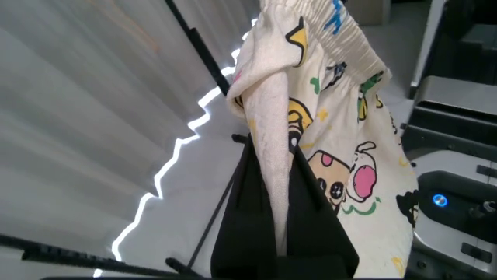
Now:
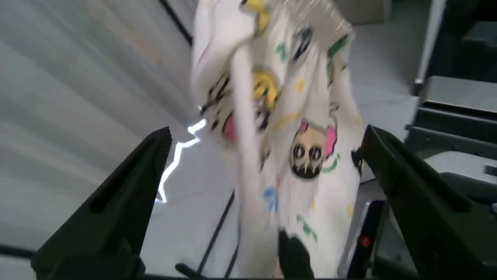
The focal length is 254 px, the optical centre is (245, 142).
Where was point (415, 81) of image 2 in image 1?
[411, 84]
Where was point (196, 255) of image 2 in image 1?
[186, 250]
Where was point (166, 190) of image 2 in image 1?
[162, 185]
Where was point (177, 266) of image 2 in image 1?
[167, 260]
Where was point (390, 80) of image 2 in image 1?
[388, 83]
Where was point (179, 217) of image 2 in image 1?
[173, 211]
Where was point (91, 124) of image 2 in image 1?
[87, 114]
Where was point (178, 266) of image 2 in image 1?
[168, 260]
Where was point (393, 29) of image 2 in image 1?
[392, 33]
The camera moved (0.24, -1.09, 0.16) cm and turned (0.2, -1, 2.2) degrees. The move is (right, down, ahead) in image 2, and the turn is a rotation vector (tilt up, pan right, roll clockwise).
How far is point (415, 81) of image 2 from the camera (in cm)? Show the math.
Same point in image 1: (411, 84)
Lens distortion: small
Corrected for the turn = (411, 84) rotated by (-0.2, 1, -2.2) degrees = (415, 78)
Disparity in y = 78 - 81 = -3 px, too small to triangulate
Depth ≈ 118.4 cm
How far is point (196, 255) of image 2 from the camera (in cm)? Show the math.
Same point in image 1: (186, 250)
Lens distortion: small
Corrected for the turn = (186, 250) rotated by (-0.2, 1, -2.2) degrees = (195, 253)
Disparity in y = 253 - 255 = -2 px, too small to triangulate
Depth ≈ 121.0 cm
